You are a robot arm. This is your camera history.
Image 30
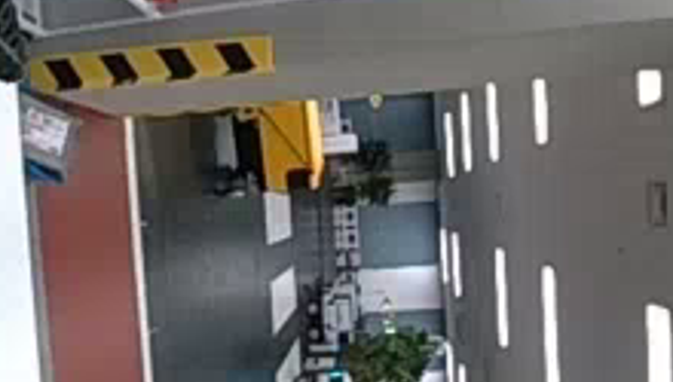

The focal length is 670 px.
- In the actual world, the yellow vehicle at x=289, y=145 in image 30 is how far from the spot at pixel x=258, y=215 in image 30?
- 1.83 meters.
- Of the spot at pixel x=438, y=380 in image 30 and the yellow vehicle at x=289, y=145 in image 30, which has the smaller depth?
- The yellow vehicle at x=289, y=145 in image 30.
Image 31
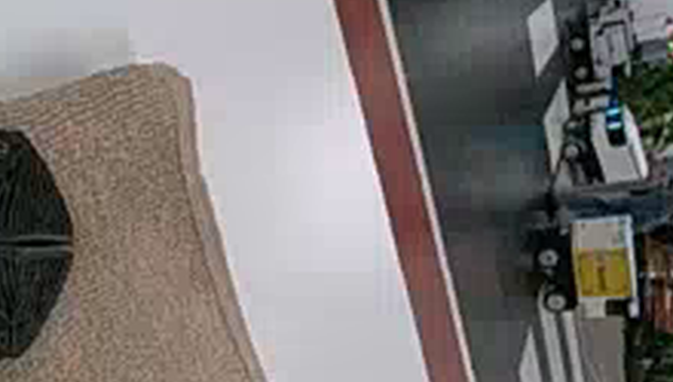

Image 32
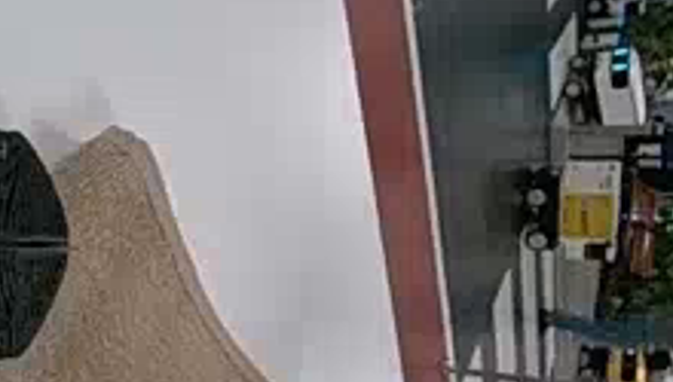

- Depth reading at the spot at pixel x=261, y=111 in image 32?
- 0.35 meters.
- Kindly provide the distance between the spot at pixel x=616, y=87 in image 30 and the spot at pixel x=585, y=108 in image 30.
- 0.63 meters.
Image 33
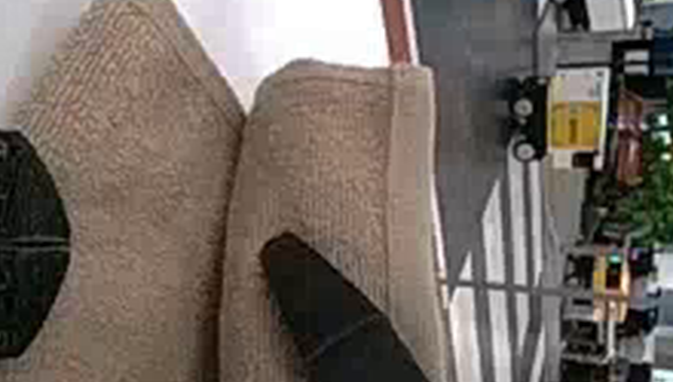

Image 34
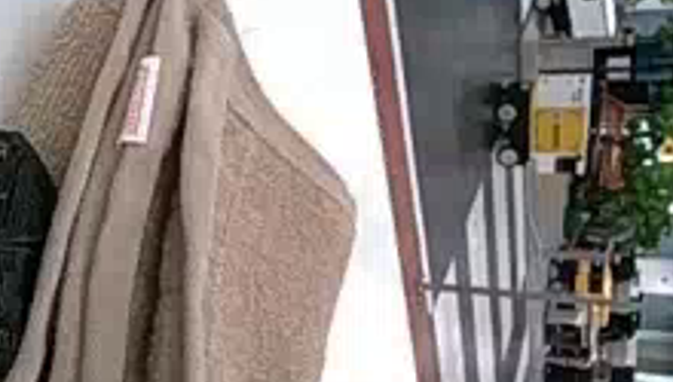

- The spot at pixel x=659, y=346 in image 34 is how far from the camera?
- 8.27 meters.
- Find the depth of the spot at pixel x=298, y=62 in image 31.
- 0.36 meters.
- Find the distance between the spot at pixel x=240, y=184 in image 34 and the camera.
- 0.26 meters.
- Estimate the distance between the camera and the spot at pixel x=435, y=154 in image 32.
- 3.35 meters.
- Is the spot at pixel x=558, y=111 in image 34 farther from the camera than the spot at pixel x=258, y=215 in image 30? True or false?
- False.
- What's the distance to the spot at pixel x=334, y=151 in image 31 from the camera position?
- 0.39 meters.
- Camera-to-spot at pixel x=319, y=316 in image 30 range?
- 9.14 meters.
